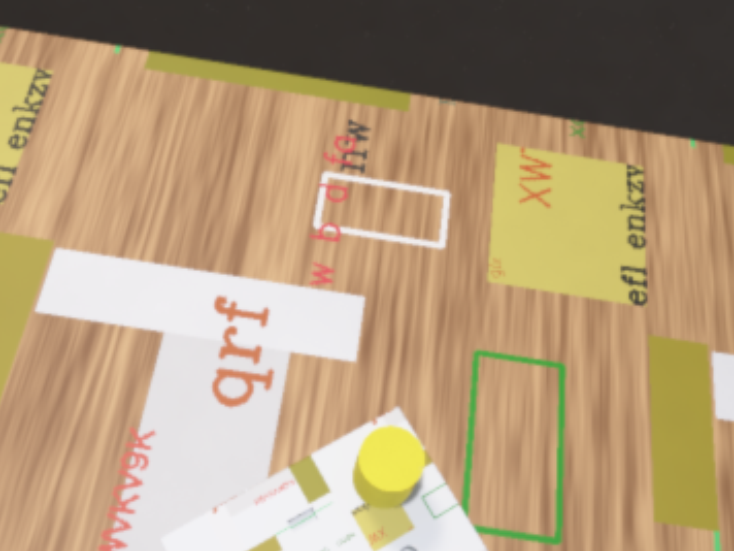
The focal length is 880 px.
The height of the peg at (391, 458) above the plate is 2.5 cm.
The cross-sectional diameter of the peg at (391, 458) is 2.2 cm.
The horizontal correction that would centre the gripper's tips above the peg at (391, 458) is 8.4 cm.
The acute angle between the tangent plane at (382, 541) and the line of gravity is 90 degrees.
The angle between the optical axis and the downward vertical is 27 degrees.
